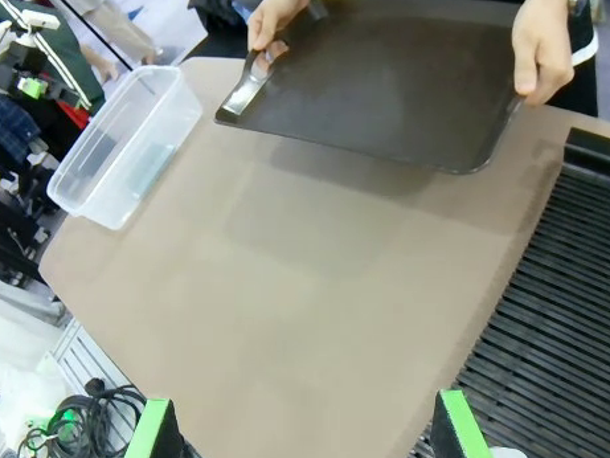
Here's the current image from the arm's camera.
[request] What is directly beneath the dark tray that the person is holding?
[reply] A tan tabletop
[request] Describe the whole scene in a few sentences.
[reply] A person holds a dark rectangular tray with both hands above a tan table. A clear plastic container sits at the table's left edge, and a black ridged surface runs along the right. Two green-marked gripper tips show at the bottom, with black cables at the lower left and a cluttered background at the upper left.
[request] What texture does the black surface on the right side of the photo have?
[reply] Parallel ridges
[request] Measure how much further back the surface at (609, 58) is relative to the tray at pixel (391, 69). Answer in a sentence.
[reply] Seen from the camera, the surface at (609, 58) lies further off than the tray at pixel (391, 69) by about 1.036 meters.
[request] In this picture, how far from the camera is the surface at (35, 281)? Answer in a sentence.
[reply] Measured from the camera, the surface at (35, 281) is 2.513 meters away.
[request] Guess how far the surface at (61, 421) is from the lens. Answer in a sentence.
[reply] The surface at (61, 421) sits 0.833 meters from the camera.
